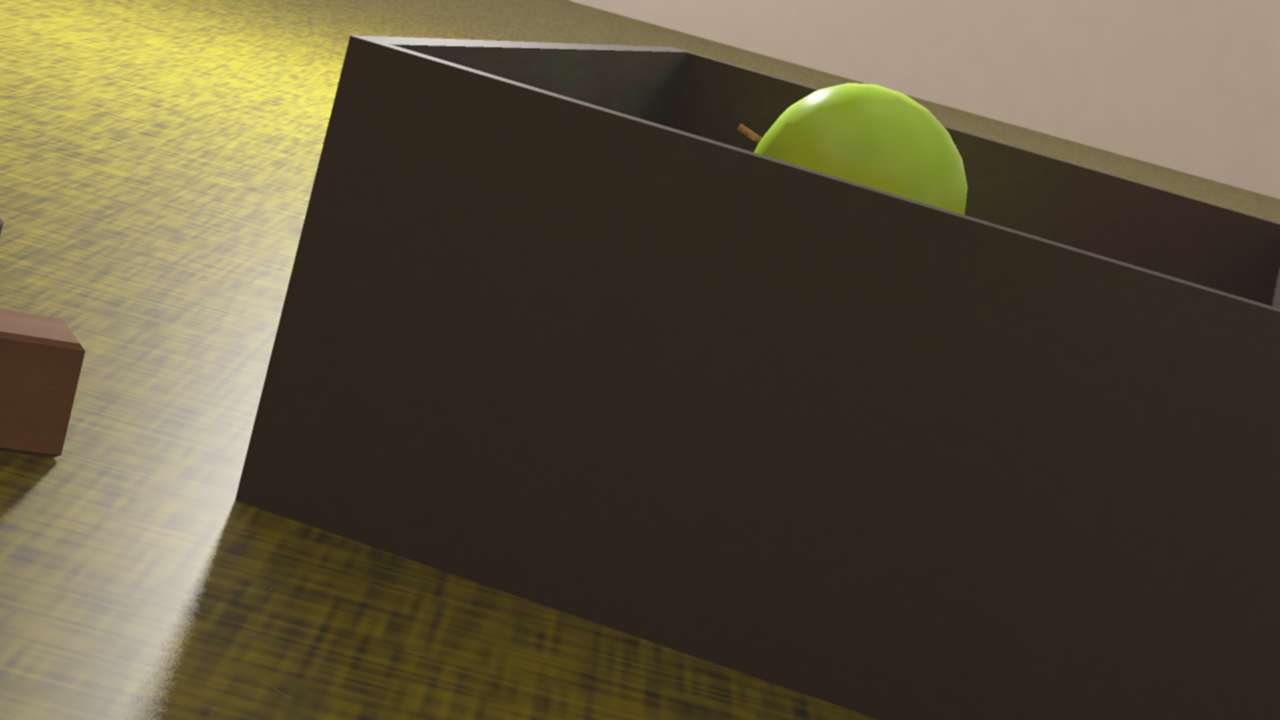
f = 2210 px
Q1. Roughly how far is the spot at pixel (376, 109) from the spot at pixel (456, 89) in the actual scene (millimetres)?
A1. 21

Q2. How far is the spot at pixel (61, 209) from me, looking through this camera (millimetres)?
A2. 856

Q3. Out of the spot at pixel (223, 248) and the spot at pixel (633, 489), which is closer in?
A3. spot at pixel (633, 489)

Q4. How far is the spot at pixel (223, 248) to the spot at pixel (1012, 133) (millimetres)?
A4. 2894

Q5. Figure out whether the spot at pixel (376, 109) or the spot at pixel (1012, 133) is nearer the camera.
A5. spot at pixel (376, 109)

